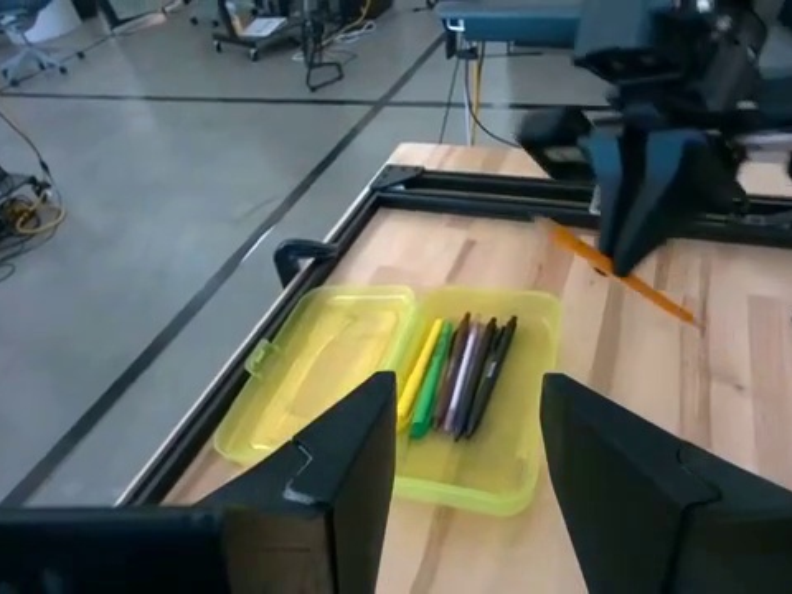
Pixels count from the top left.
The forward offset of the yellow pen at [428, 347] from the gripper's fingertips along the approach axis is 379 mm.
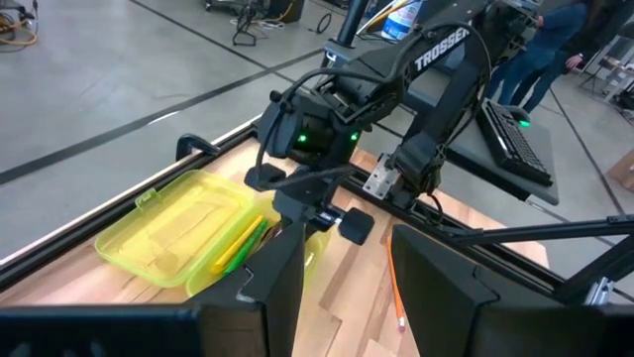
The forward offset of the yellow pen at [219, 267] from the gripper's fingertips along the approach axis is 294 mm.
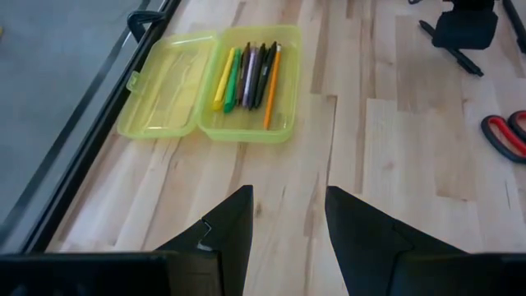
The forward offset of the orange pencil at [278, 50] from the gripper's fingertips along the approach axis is 399 mm.
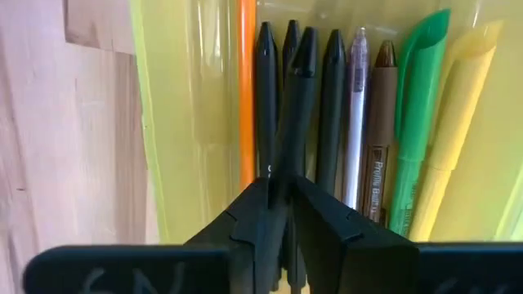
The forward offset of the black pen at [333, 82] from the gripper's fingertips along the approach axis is 23 mm.
